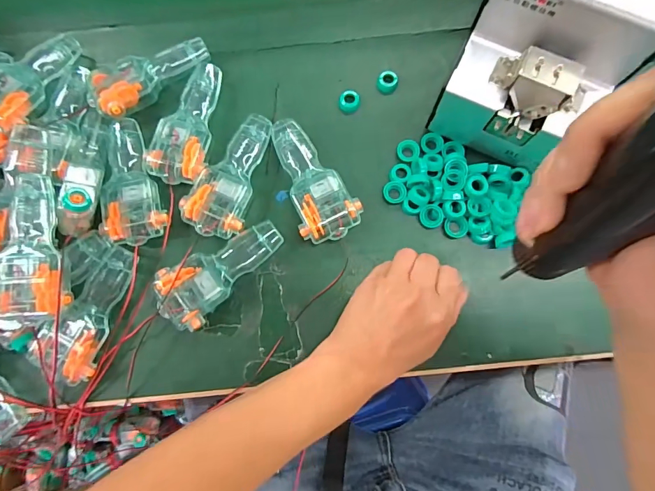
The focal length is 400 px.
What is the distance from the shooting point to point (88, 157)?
371 millimetres

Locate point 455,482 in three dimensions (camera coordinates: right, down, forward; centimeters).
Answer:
(15.1, 28.0, 46.7)

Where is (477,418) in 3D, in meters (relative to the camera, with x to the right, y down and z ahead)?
(0.194, 0.225, 0.513)

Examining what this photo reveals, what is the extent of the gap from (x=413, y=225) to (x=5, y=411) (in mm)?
396

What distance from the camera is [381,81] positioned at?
0.41m

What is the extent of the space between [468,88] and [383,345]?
0.22 m

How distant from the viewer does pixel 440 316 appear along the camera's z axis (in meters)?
0.30

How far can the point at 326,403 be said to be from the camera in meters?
0.30

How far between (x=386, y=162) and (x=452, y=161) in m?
0.06

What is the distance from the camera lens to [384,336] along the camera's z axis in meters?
0.31

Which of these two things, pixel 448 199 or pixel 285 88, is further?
pixel 285 88

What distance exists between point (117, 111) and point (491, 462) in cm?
55.9

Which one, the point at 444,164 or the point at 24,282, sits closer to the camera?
the point at 24,282

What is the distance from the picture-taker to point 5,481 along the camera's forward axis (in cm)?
77.5

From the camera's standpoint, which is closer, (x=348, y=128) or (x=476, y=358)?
(x=476, y=358)

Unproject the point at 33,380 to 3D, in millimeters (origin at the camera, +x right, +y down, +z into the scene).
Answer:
(-277, 128, 374)

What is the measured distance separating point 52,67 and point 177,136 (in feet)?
0.49

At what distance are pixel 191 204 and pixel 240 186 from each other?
48 mm

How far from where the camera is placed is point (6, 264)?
0.33m

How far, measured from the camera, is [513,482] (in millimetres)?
456

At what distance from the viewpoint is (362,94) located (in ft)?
1.38
